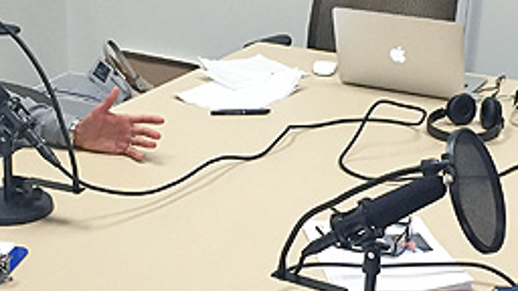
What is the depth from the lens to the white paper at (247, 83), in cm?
252.7
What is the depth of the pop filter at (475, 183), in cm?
120.3
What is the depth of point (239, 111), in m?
2.312
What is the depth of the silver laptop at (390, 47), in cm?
239.8
